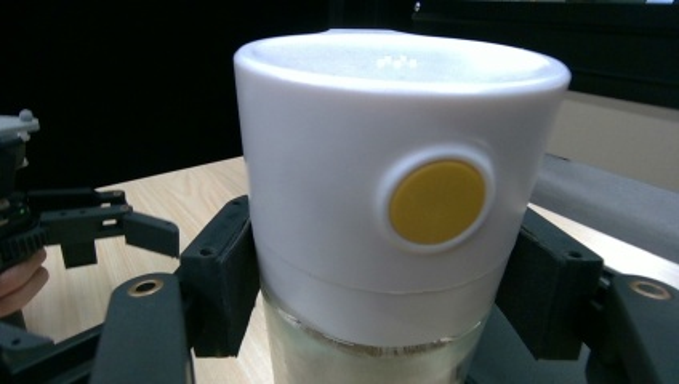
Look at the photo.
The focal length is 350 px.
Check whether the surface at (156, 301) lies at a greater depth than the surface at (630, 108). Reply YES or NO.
NO
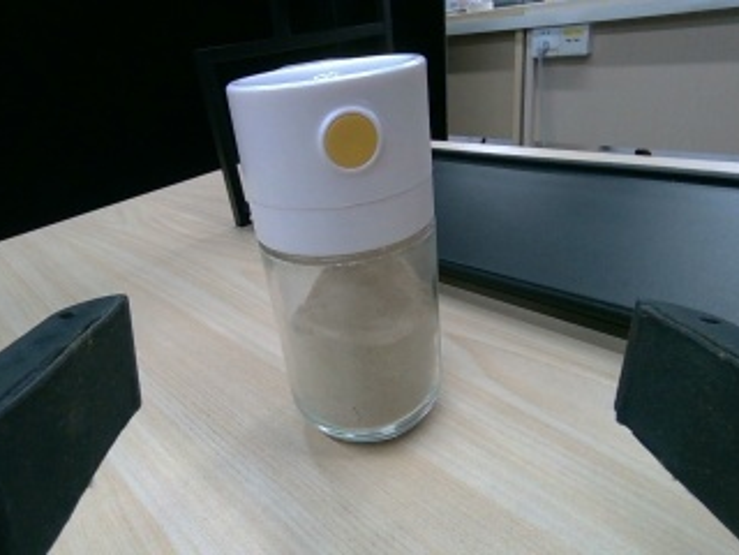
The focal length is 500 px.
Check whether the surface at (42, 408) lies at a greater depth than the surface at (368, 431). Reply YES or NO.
NO
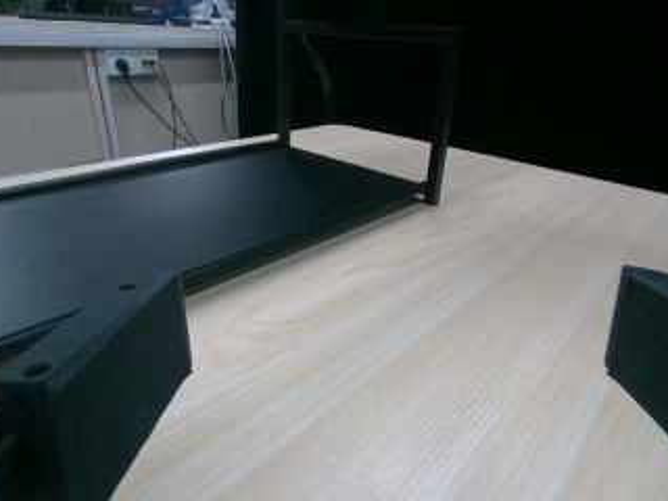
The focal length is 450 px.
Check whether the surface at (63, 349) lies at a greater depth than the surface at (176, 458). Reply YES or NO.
NO
